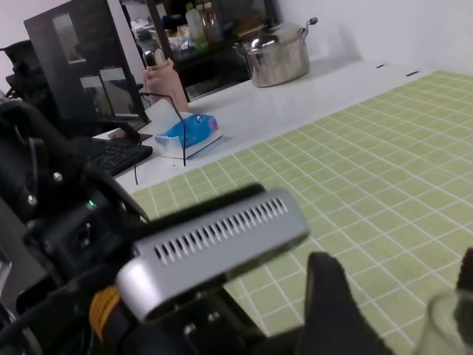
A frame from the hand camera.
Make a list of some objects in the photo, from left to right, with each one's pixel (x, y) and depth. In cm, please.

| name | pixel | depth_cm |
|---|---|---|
| black computer monitor | [77, 44] | 123.4 |
| black keyboard | [114, 157] | 118.9 |
| pink vase | [162, 79] | 145.5 |
| plastic bottle | [193, 17] | 201.3 |
| blue wipes package | [202, 130] | 113.5 |
| plastic bottle | [215, 35] | 204.6 |
| stainless steel pot | [278, 55] | 142.0 |
| green grid mat | [383, 184] | 70.6 |

